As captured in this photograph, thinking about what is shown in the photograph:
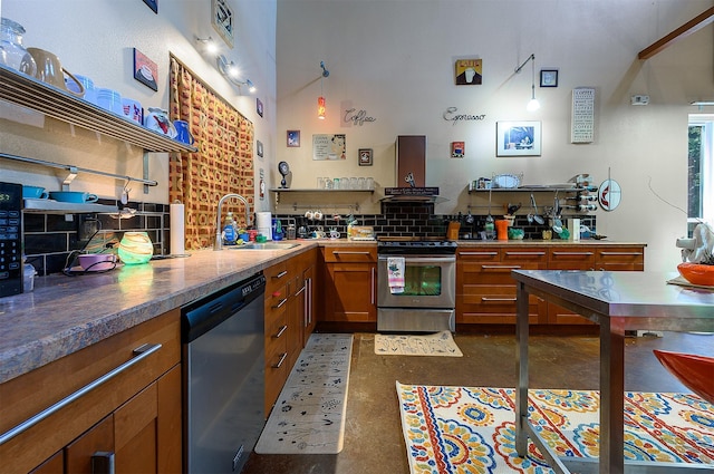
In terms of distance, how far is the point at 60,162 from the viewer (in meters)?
1.18

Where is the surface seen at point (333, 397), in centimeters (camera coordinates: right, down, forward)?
(-15, 101, 197)

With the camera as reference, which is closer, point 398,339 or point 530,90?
point 398,339

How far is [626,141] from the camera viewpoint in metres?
3.64

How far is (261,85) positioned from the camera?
3.32 metres

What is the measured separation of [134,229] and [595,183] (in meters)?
4.46

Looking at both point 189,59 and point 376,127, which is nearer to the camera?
point 189,59

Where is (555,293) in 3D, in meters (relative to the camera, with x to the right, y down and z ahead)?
(0.76, 0.22, 1.19)

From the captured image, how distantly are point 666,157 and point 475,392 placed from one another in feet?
12.3

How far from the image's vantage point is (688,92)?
3588mm

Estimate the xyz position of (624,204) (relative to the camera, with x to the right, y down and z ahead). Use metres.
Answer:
(3.12, -0.38, 3.64)

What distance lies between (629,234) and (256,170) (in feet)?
14.1

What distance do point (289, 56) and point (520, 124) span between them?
2.87 m

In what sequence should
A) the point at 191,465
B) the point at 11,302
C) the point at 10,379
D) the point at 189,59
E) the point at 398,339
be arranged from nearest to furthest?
the point at 10,379 < the point at 11,302 < the point at 191,465 < the point at 189,59 < the point at 398,339

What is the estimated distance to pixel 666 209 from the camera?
3.61 m

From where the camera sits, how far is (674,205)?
359 centimetres

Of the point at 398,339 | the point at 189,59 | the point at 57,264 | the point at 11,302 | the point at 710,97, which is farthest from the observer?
the point at 710,97

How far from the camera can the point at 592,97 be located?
3.63 metres

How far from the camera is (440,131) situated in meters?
3.72

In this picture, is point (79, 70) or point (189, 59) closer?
point (79, 70)

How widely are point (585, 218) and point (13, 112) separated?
15.2 ft

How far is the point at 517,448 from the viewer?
151cm

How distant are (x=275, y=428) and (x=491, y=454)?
1103 millimetres
